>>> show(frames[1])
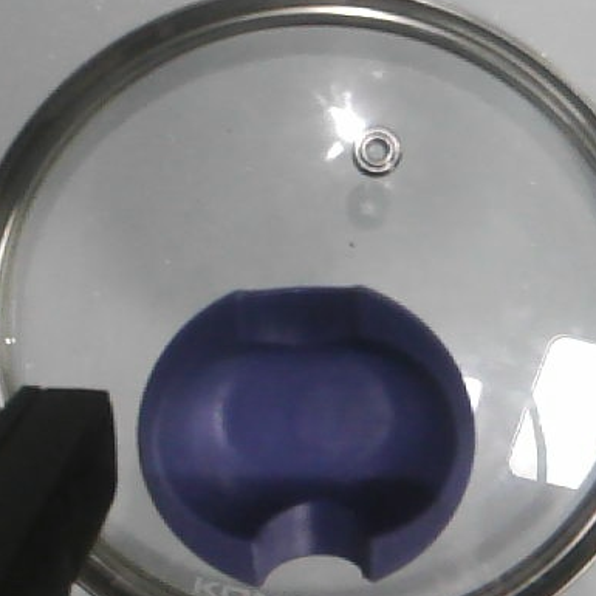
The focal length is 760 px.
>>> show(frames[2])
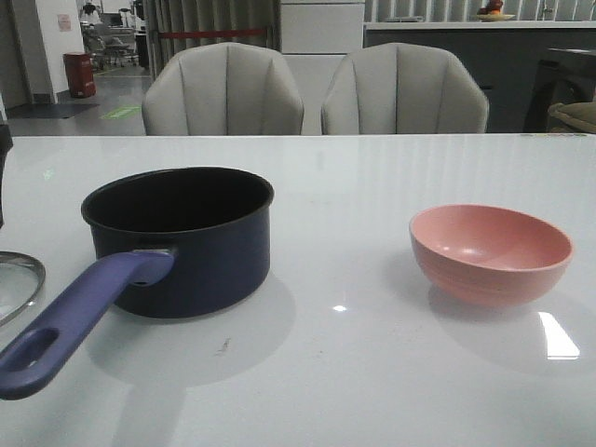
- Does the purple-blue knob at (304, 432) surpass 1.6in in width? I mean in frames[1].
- yep
